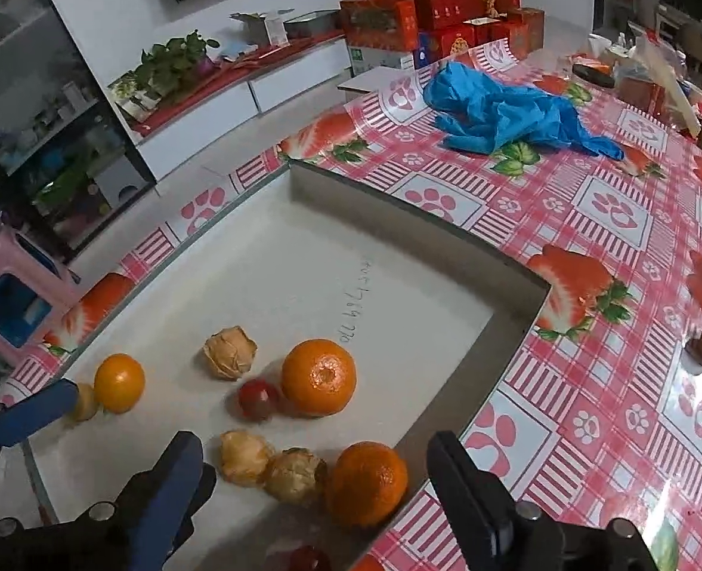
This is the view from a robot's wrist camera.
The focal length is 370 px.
Operator: Compare the depth of pixel (462, 195) and the white tray at (418, 233). Which is farther?
Robot: pixel (462, 195)
Operator: Which is the closer of the two, pixel (241, 356) or the blue plastic bag at (508, 110)?
Robot: pixel (241, 356)
Operator: I want to know how far pixel (413, 35) is from the camera. Give it in mm. Number only.
Robot: 1470
Operator: how much farther is pixel (168, 49) compared to pixel (623, 281)
Give it in mm. Number only.
Robot: 994
Operator: What depth does the camera see pixel (478, 193) at (mm)? Number only.
Robot: 286
Operator: What distance separates pixel (565, 475) from the camera (mm)? Number only.
Robot: 151
